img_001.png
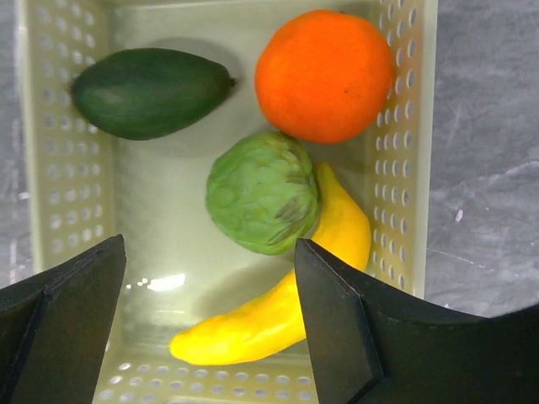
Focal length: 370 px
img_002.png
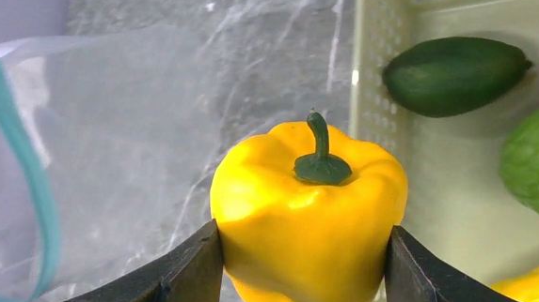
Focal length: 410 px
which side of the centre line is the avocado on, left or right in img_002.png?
right
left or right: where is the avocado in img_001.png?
left
